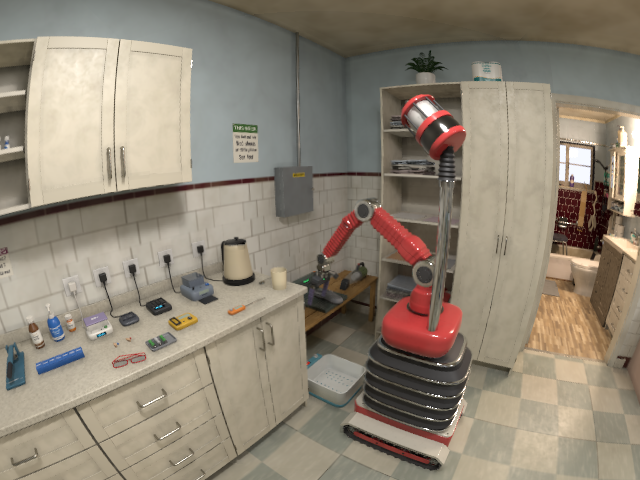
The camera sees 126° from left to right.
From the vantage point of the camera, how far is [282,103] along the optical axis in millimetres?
1877

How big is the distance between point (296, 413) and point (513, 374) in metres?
1.638

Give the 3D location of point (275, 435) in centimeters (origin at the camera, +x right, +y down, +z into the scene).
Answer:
(-26.0, 114.2, 142.6)

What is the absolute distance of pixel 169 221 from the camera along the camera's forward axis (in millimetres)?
1360

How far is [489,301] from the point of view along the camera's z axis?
173.8cm

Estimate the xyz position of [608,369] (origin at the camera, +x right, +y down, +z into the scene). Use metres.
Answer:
(2.440, 1.095, 1.413)

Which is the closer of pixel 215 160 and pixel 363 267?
pixel 215 160

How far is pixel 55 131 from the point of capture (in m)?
0.660

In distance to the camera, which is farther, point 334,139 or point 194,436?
point 334,139

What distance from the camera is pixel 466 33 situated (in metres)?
1.599

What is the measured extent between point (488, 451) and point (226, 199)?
2.131 m

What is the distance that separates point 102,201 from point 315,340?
1978 mm

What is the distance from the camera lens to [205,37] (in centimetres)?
128.8

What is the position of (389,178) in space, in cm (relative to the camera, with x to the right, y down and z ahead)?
(53.1, -47.0, 215.2)

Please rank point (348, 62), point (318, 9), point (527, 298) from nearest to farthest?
point (318, 9)
point (527, 298)
point (348, 62)

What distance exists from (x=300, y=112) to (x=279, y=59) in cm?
43.8

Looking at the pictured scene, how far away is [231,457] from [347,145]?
256.4cm

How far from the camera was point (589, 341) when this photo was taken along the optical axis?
1.838 m

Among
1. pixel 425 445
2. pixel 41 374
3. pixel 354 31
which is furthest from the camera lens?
pixel 354 31

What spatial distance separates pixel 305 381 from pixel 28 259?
5.184ft

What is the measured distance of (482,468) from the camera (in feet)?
3.425

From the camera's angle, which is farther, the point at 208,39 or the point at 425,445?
the point at 208,39

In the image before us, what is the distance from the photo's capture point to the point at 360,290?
2378 millimetres
